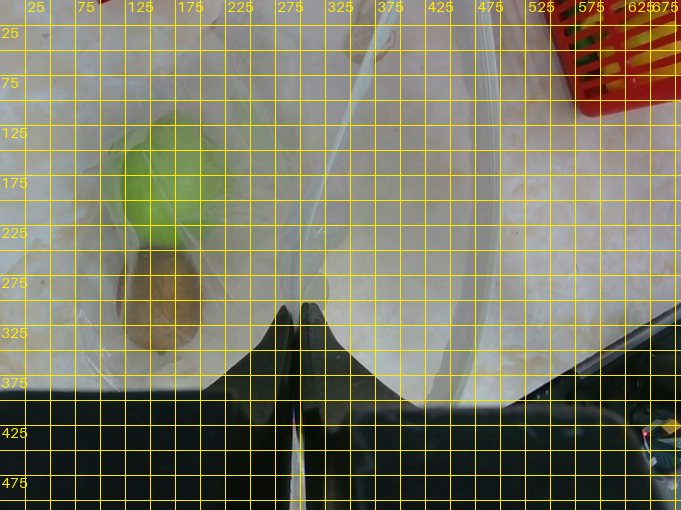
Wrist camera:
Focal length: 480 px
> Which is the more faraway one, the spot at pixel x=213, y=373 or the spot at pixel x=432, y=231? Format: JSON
{"result": "spot at pixel x=432, y=231"}
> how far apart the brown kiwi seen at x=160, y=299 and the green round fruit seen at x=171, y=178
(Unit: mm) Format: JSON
{"result_mm": 77}
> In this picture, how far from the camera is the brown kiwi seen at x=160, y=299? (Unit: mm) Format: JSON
{"result_mm": 294}
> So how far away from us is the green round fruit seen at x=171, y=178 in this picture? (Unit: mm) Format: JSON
{"result_mm": 279}
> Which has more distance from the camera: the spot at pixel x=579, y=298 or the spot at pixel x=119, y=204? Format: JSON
{"result": "spot at pixel x=579, y=298"}
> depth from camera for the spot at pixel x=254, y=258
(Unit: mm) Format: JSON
{"result_mm": 349}
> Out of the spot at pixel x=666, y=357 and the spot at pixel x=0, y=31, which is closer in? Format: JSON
{"result": "spot at pixel x=0, y=31"}
